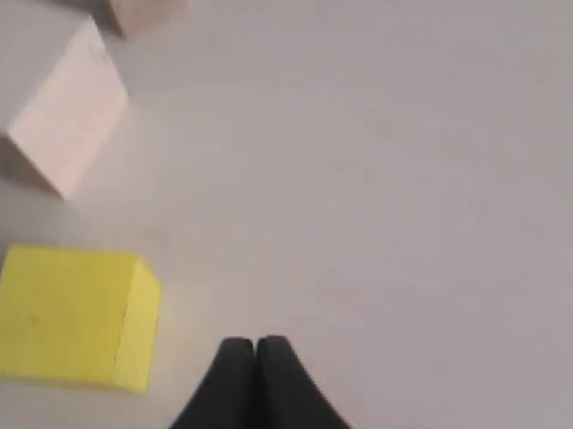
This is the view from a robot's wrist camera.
Were the photo printed and hung upside down on a wall, which of the yellow cube located at x=74, y=313 or the wood cube located at x=5, y=63 would be seen nearer the floor?
The wood cube.
A graduated filter darkens the photo progressively toward its top edge. Which of the wood cube located at x=5, y=63 or the yellow cube located at x=74, y=313 gets darkened more?
The wood cube.
